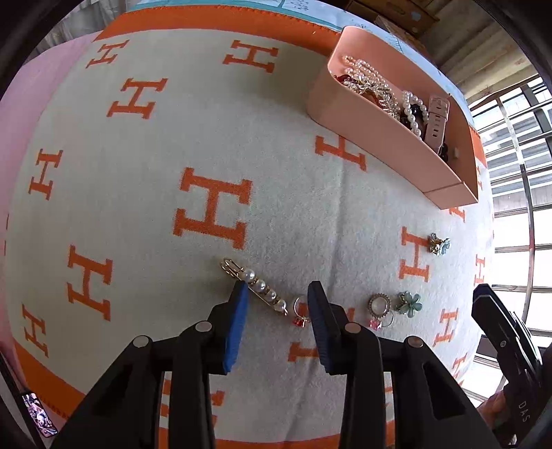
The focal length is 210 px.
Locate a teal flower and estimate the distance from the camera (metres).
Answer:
(409, 304), 0.141 metres

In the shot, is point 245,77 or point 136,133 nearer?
point 136,133

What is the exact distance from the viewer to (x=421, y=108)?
156 millimetres

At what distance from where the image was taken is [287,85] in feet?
0.472

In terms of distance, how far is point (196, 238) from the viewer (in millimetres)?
122

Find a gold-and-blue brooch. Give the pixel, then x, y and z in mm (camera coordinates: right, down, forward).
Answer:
[439, 243], at (156, 9, 157)

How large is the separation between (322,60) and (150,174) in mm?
190

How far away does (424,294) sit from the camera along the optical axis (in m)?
0.159

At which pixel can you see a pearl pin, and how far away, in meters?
[255,286], 0.125 meters

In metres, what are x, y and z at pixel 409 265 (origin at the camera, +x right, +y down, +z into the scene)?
(0.117, 0.027, 0.156)

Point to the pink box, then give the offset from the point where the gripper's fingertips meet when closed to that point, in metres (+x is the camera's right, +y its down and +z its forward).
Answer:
(379,137), offset (0.078, -0.106, 0.001)

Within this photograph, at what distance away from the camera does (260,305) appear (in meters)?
0.127

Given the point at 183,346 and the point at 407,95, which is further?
the point at 407,95

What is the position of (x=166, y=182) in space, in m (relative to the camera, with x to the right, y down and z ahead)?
(-0.069, -0.033, 0.120)

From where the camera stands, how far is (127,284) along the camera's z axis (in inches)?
4.33

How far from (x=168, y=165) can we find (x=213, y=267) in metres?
0.072

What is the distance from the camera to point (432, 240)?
16.3 cm

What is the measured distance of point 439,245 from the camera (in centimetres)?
15.6

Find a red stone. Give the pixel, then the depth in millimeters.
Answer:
(300, 313), 132 millimeters

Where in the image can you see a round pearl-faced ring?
(378, 306)

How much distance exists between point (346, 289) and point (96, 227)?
18.1 centimetres

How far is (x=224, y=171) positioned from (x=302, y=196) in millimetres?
53
